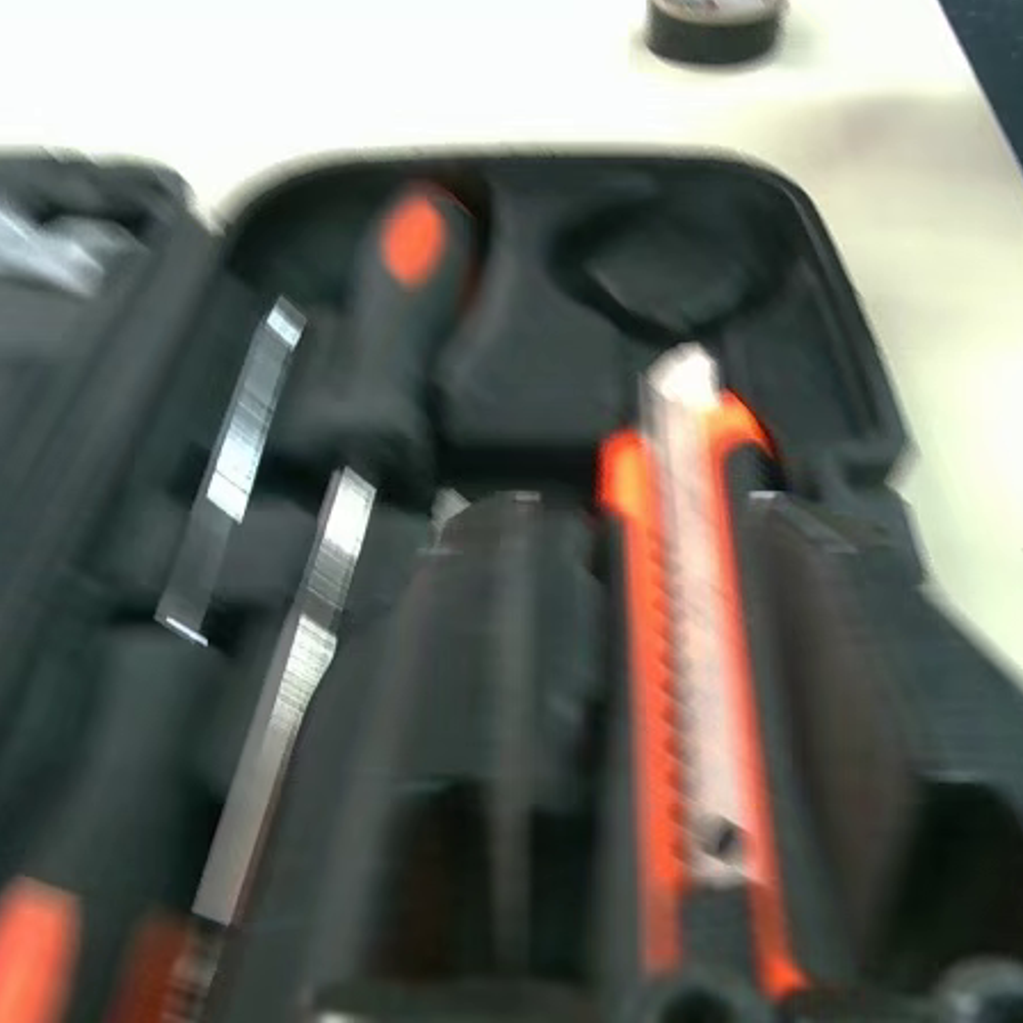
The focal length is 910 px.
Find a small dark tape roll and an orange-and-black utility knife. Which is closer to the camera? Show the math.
Small dark tape roll: pixel (715, 17), depth ≈ 31.4 cm
Orange-and-black utility knife: pixel (688, 679), depth ≈ 8.2 cm
Compare the depths: 8.2 < 31.4
Closer to the camera: orange-and-black utility knife
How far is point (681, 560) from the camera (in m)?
0.094
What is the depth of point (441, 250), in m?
0.203
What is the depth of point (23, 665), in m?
0.127
